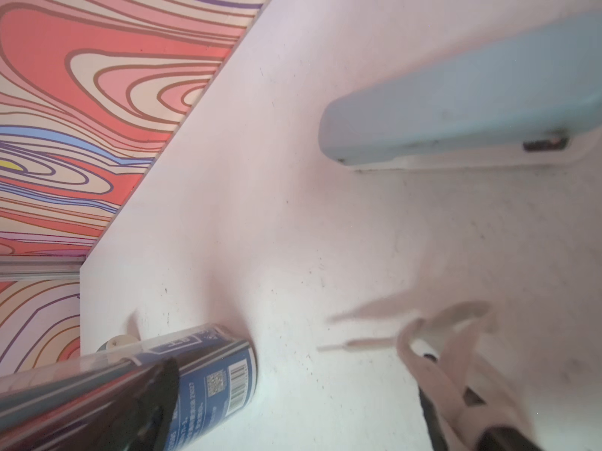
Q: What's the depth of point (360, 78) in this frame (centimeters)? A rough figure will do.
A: approximately 17 cm
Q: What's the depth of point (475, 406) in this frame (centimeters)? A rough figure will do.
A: approximately 7 cm
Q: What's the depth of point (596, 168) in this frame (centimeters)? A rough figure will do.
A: approximately 10 cm
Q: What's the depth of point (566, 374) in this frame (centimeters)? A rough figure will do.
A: approximately 10 cm
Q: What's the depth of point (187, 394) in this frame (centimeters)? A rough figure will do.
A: approximately 15 cm
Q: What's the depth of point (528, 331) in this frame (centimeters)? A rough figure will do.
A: approximately 11 cm
